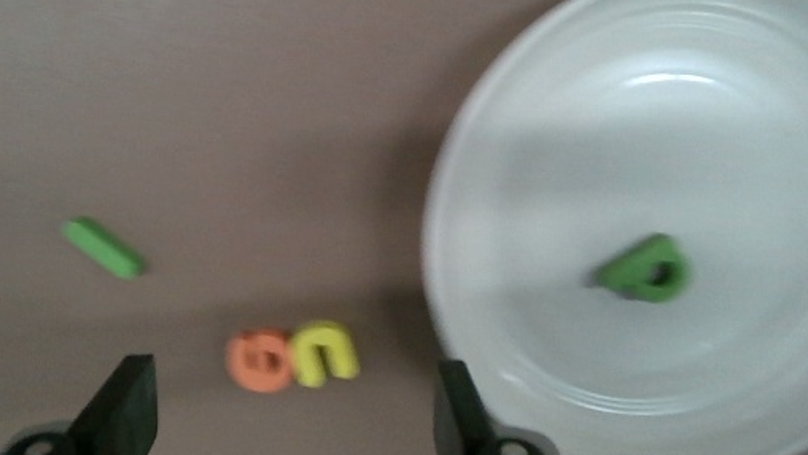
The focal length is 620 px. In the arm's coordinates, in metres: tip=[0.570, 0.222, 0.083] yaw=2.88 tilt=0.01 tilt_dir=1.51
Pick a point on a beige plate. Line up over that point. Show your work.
Beige plate: at (716, 94)
Where the gripper would land: (310, 278)
Offset right in the image ~ 0.159 m
Offset up in the image ~ 0.072 m
Image right, in the arm's axes = (cos(yaw), sin(yaw)) = (cos(2.88), sin(2.88)) = (-0.966, 0.259)
Image up, in the arm's axes = (-sin(yaw), cos(yaw)) = (-0.259, -0.966)
Move = offset right * image right + offset up * image up = 0.159 * (-0.966, 0.259) + 0.072 * (-0.259, -0.966) = (-0.172, -0.028) m
Target = tip + move = (0.570, 0.222) + (-0.172, -0.028) = (0.398, 0.194) m
Length of the move = sqrt((-0.172)**2 + (-0.028)**2) = 0.174 m
Lined up to begin with (within 0.02 m)? 0.174 >= 0.02, so no
